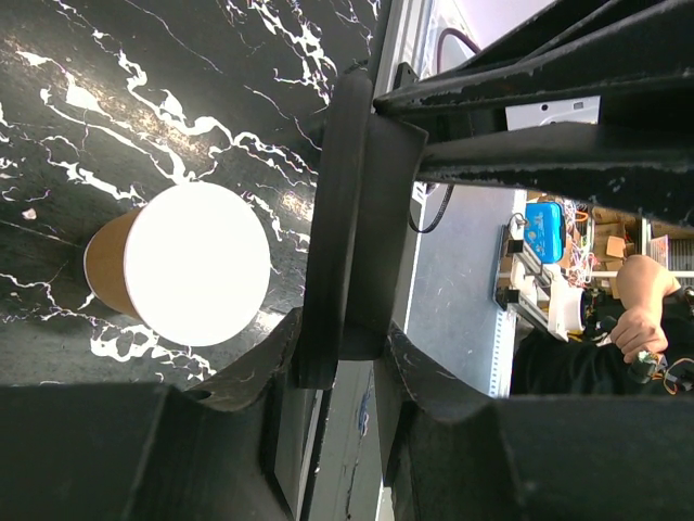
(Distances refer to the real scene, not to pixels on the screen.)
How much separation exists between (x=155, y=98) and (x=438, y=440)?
32.5 cm

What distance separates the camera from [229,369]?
0.090 metres

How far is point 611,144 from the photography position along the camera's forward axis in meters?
0.099

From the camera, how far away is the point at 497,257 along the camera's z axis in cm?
83.9

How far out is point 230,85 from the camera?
35.3 cm

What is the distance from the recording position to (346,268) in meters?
0.087

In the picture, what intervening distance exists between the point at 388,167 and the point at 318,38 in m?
0.408

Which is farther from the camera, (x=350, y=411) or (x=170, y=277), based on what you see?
(x=350, y=411)

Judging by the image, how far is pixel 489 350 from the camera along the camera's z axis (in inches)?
31.44

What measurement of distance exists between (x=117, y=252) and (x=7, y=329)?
9.4 cm

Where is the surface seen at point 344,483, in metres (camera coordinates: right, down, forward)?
(-0.005, 0.238, 0.457)

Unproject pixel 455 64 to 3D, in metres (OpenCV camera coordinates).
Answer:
(0.177, -0.330, 0.694)

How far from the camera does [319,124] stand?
0.439 meters

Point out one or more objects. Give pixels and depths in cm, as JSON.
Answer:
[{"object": "lid", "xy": [196, 264], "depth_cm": 22.3}]

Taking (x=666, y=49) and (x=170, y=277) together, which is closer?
(x=666, y=49)

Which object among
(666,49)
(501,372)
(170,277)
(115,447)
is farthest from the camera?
(501,372)

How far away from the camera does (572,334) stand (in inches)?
43.59

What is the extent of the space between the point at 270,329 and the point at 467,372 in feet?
1.479
